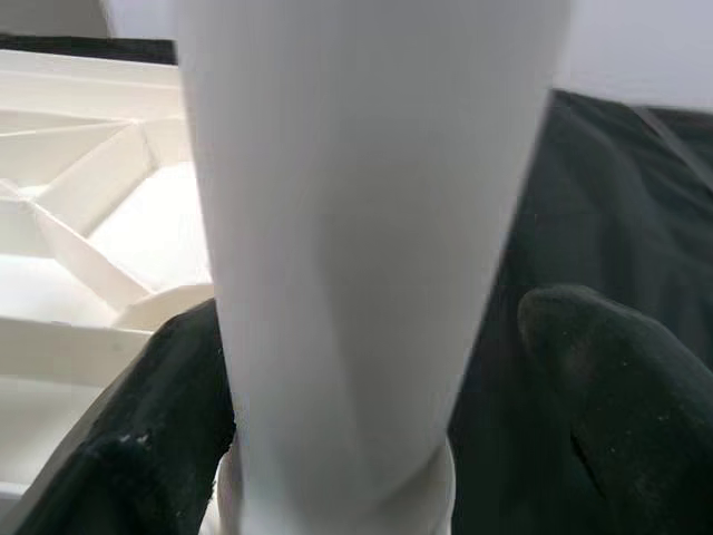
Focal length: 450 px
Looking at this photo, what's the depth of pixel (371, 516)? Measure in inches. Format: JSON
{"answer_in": 2.8}
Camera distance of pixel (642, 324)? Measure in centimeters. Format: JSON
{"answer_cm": 7.2}
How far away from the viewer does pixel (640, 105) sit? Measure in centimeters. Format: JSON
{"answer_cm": 42.3}
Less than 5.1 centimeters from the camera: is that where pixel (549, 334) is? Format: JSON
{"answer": false}
